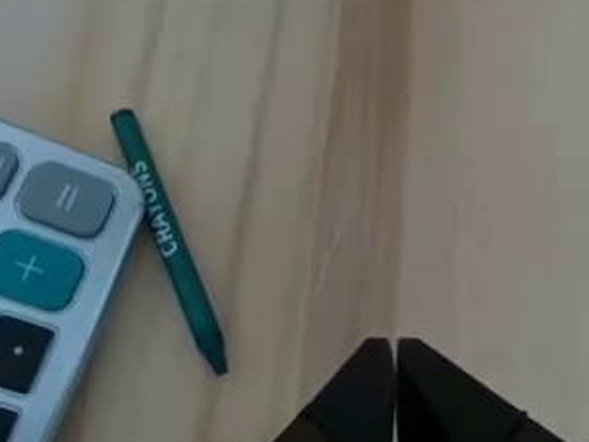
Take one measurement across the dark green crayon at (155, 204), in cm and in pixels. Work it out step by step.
True span ≈ 8.8 cm
Edge pixels: (118, 110), (222, 374)
Span in pixels = √((222 - 118)² + (374 - 110)²) = 284 px
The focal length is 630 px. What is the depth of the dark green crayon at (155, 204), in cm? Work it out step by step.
Depth = focal length · true span / span in pixels = 630 · 8.8 / 284 = 19.5 cm
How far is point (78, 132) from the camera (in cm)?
19.6
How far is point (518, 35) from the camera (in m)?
0.242
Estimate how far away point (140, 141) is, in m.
0.192
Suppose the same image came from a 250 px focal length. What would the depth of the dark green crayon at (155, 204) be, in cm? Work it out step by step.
Depth = focal length · true span / span in pixels = 250 · 8.8 / 284 = 7.7 cm
